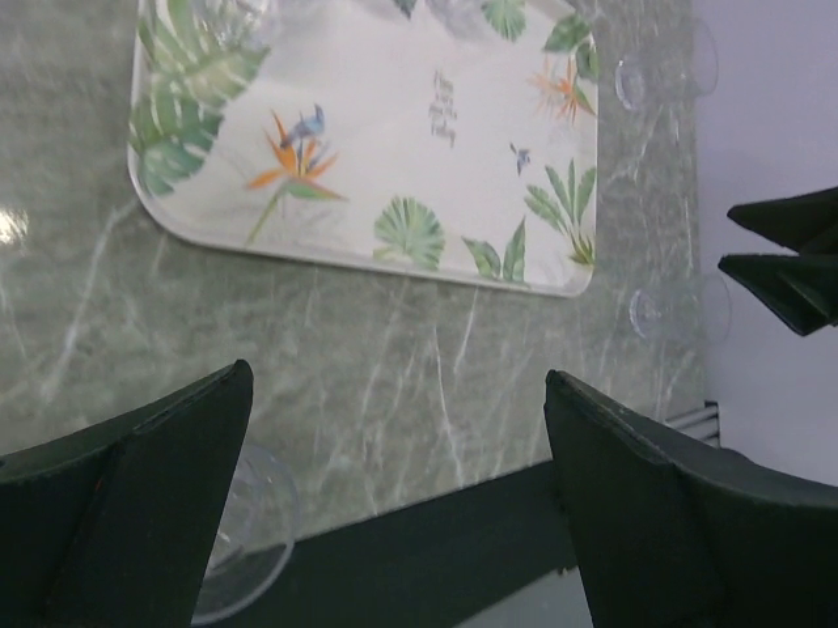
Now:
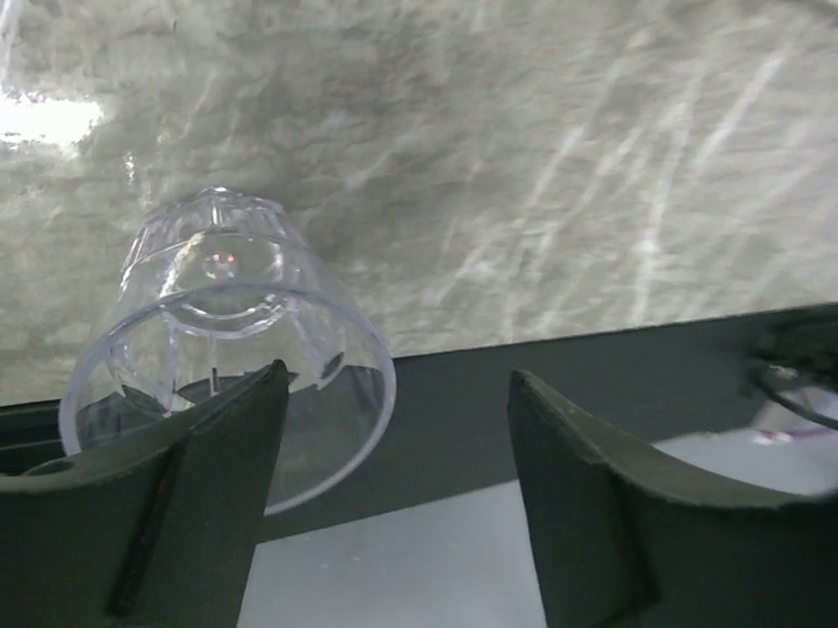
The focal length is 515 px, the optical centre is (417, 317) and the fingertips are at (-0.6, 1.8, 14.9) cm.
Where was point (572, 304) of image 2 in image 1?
[411, 476]
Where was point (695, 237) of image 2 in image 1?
[475, 416]
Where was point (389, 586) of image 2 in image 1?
out of view
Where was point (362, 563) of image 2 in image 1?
out of view
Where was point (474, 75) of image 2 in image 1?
[311, 347]
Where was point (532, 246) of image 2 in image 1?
[371, 440]
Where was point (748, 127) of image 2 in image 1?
[474, 348]
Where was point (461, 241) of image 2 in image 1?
[325, 442]
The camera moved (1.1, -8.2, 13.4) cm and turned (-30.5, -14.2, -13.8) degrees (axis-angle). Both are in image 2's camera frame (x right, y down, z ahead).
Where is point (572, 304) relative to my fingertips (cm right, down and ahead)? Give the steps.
Same point in image 1: (411, 476)
Lens distortion: small
With the camera's turn undone = (411, 476) rotated by (30.5, 14.2, 13.8) degrees = (537, 207)
Shift in y = 207 - 304 = -97 px
Pixels from centre = 207 - 317 = -110 px
Depth = (focal length × move down - pixels from centre × move ahead) / shift = (515 × (-8.2) - (-110) × 13.4) / (-97) = (-4223 - (-1474)) / (-97) = -2749 / (-97) = 28.3 cm
Right of the camera = (x - centre x) × depth / focal length = (572 - 417) × 28.3 / 515 = 8.5 cm
Down from the camera = (y - centre y) × depth / focal length = (304 - 317) × 28.3 / 515 = -0.7 cm
From the fingertips = (right, down, depth) - fingertips = (8.5, -0.7, 28.3) - (-0.6, 1.8, 14.9) = (9.1, -2.5, 13.4) cm
Between the fingers? no
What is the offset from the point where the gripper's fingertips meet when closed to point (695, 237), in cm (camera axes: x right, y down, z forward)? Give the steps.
Same point in image 1: (475, 416)
Lens distortion: small
With the camera's turn undone = (475, 416) rotated by (30.5, 14.2, 13.8) degrees = (624, 162)
Shift in y = 162 - 237 = -75 px
Pixels from centre = 162 - 317 = -155 px
Depth = (focal length × move down - pixels from centre × move ahead) / shift = (515 × (-8.2) - (-155) × 13.4) / (-75) = (-4223 - (-2077)) / (-75) = -2146 / (-75) = 28.6 cm
Right of the camera ≈ 15.7 cm
Down from the camera ≈ -4.5 cm
From the fingertips = (right, down, depth) - fingertips = (15.7, -4.5, 28.6) - (-0.6, 1.8, 14.9) = (16.3, -6.3, 13.7) cm
Between the fingers? no
